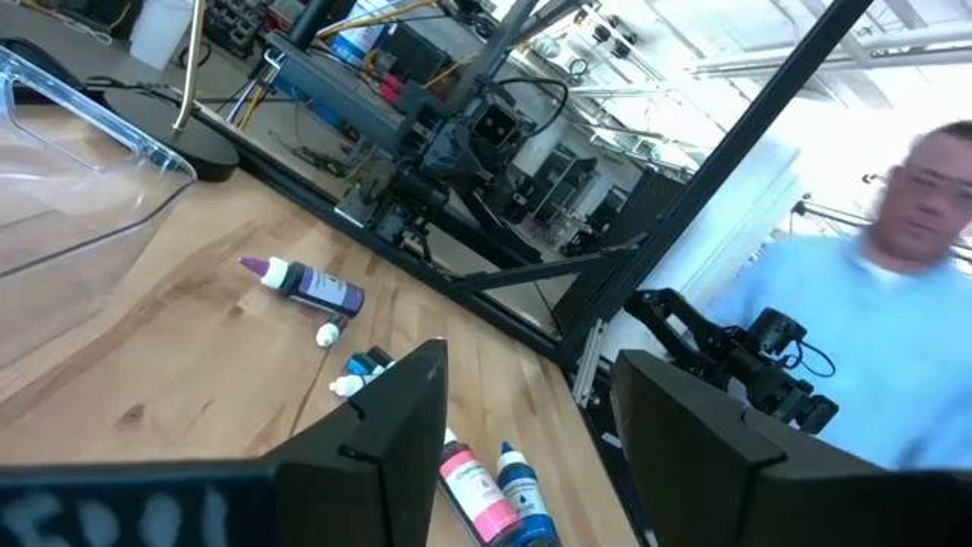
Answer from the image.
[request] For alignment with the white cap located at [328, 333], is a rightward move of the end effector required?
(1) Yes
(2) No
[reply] 2
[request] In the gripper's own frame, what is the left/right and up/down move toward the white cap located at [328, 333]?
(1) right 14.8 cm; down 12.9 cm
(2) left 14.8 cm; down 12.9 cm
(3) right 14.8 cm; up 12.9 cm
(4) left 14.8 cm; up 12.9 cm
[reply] 2
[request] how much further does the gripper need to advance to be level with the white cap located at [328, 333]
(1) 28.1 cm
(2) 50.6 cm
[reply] 1
